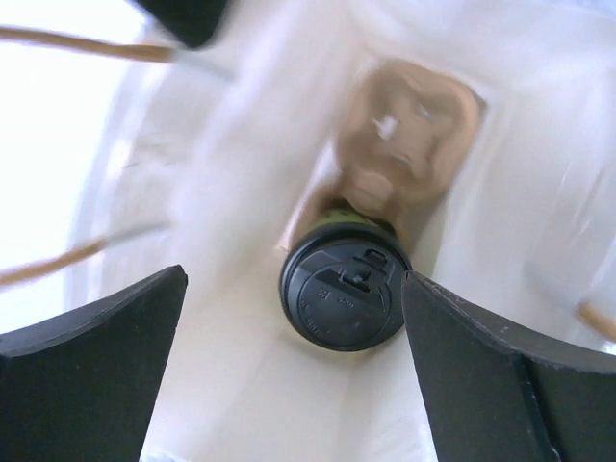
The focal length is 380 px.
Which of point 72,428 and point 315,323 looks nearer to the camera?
point 72,428

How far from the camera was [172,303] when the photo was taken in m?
0.137

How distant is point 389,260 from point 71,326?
180 mm

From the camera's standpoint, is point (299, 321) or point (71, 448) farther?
point (299, 321)

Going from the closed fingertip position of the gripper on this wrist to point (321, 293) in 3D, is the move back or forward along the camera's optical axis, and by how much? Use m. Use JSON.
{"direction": "forward", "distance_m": 0.097}

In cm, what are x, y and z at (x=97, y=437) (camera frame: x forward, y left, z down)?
(9.0, 5.0, 4.9)

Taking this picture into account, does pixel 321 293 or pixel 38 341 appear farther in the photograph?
pixel 321 293

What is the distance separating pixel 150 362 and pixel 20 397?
0.179 feet

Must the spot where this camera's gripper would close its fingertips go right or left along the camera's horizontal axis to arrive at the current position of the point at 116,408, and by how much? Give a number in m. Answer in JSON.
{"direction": "left", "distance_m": 0.044}

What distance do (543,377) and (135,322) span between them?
0.100 metres

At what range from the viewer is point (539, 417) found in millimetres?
62

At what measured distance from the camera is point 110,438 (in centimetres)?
9.5

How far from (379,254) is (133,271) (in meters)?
0.147

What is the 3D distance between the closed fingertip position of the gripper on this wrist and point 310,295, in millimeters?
102

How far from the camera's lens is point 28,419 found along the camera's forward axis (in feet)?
0.223

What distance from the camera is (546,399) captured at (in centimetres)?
6.0

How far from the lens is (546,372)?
0.060 meters

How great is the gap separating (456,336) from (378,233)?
0.475 feet

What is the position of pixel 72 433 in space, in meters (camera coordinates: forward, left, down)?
(0.080, 0.050, 0.043)

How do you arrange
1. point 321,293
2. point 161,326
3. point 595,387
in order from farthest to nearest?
1. point 321,293
2. point 161,326
3. point 595,387

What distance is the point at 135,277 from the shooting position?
21.8cm

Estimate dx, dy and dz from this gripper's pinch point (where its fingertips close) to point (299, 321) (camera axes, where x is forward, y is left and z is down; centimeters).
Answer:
(10.5, -0.1, 4.2)

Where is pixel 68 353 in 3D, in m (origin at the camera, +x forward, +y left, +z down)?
(0.078, 0.050, 0.025)

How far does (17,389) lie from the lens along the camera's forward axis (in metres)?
0.065

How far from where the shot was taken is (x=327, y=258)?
0.241 meters

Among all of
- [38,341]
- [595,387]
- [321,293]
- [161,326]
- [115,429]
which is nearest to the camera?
[595,387]

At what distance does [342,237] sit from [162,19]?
17.0cm
